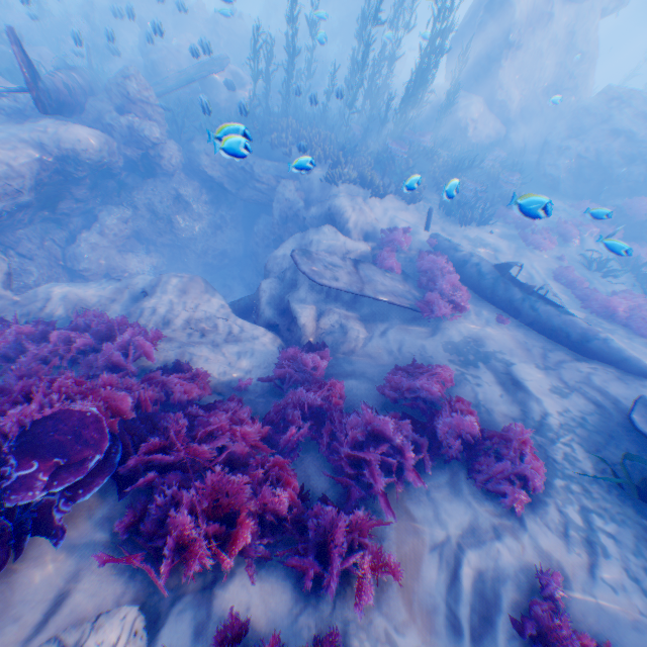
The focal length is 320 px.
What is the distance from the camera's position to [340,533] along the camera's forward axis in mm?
3795

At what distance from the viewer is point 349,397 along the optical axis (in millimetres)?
6727

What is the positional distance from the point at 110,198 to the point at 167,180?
232cm

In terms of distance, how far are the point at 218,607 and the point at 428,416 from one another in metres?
4.11

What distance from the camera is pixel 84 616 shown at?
2861 mm

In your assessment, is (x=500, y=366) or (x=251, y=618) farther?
(x=500, y=366)

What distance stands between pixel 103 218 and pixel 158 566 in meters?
12.7

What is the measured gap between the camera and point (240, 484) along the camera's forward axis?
12.4ft

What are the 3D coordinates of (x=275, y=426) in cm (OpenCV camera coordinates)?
(-85, 181, 571)

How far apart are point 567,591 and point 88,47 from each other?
962 inches

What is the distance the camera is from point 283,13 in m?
32.3

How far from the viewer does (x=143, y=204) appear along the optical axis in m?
13.3

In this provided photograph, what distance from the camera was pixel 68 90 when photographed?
10.7 metres

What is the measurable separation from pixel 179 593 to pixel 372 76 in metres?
20.4

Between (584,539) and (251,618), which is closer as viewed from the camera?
(251,618)

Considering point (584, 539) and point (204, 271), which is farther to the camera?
point (204, 271)

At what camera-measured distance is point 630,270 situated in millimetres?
14094

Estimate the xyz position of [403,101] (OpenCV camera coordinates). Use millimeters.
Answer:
(3653, -10085, 14703)

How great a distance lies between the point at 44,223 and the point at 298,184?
30.4 feet

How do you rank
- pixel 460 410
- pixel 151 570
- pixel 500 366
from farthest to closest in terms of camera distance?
1. pixel 500 366
2. pixel 460 410
3. pixel 151 570

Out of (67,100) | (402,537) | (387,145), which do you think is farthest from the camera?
(387,145)

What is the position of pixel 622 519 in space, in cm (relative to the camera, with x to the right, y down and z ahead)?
(417, 273, 451)

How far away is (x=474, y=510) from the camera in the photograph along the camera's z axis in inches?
178
